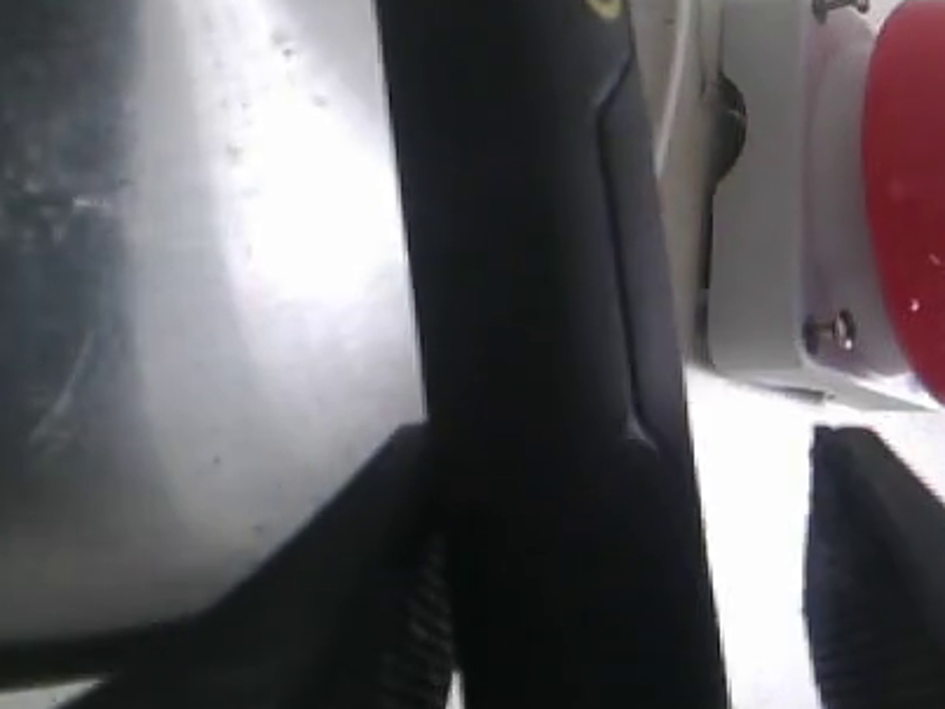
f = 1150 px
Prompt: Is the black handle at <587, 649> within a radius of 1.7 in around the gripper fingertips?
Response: yes

